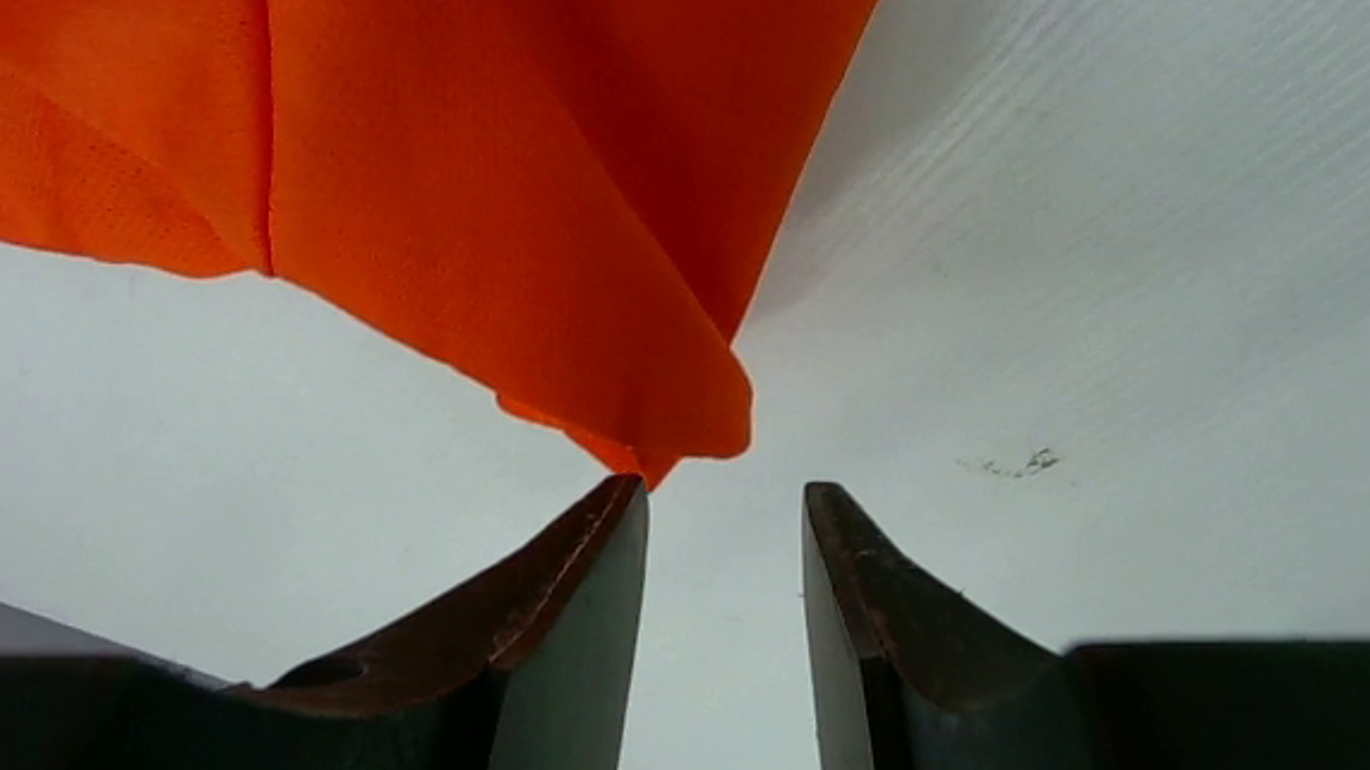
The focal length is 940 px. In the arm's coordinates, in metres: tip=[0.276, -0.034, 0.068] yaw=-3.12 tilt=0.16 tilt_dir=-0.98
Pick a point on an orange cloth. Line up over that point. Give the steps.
Orange cloth: at (483, 70)
Going straight down, the gripper lands at: (732, 439)
Error right in the image ~ -0.037 m
Error up in the image ~ 0.057 m
Image right, in the arm's axes = (cos(yaw), sin(yaw)) = (cos(-3.12), sin(-3.12)) = (-1.000, -0.022)
Image up, in the arm's axes = (-sin(yaw), cos(yaw)) = (0.022, -1.000)
Move = error right * image right + error up * image up = -0.037 * (-1.000, -0.022) + 0.057 * (0.022, -1.000) = (0.038, -0.056) m
Target = tip + move = (0.276, -0.034) + (0.038, -0.056) = (0.314, -0.090) m
Distance to move = sqrt(0.038**2 + (-0.056)**2) = 0.068 m
Lined up to begin with (within 0.02 m)? 0.068 >= 0.02, so no
